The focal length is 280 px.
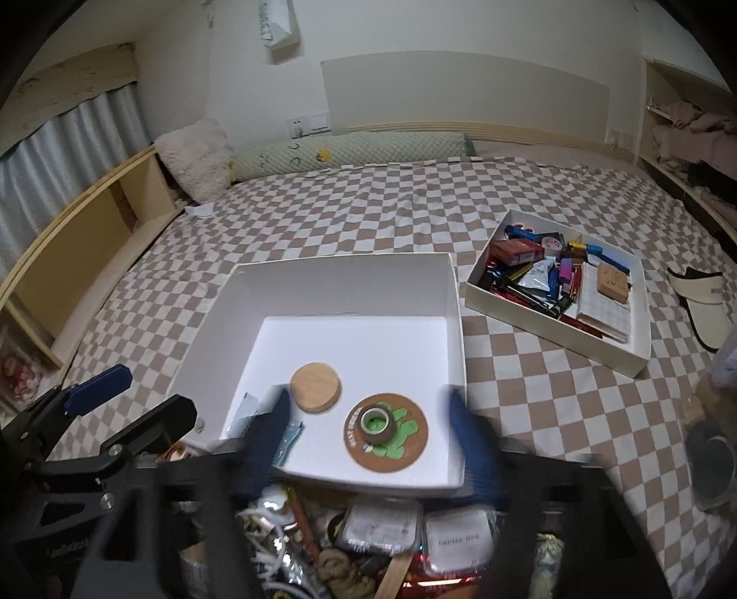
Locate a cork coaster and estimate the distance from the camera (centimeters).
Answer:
(406, 438), 29.6 centimeters

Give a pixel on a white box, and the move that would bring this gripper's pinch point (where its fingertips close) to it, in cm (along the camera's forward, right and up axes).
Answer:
(341,281), offset (25.6, -4.2, 8.5)

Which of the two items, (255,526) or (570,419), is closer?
(255,526)

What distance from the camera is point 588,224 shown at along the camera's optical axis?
51.9 centimetres

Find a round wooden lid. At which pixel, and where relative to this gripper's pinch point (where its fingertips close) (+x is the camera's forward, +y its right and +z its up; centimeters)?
(316,386), offset (21.9, -7.1, -5.1)

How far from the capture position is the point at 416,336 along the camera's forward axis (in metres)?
0.40

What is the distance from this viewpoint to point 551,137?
0.80m

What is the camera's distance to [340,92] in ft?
2.60

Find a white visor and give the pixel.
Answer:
(700, 304)

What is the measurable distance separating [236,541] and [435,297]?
0.37 metres

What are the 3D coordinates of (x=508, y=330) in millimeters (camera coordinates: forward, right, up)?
(384, 202, -20)

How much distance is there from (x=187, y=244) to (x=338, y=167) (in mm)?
539

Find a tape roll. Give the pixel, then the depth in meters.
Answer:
[377,423], 0.306 meters

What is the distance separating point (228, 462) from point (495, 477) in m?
0.08

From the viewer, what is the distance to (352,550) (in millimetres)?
186

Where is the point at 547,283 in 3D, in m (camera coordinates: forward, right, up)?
(0.404, 0.291, 0.056)

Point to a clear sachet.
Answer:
(288, 438)

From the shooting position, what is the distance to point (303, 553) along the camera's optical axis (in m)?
0.20

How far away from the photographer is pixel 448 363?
357 mm

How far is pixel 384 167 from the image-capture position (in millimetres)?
813

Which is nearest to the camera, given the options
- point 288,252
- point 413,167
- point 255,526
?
point 255,526

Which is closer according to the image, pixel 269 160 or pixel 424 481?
pixel 424 481

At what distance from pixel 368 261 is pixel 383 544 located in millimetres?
314
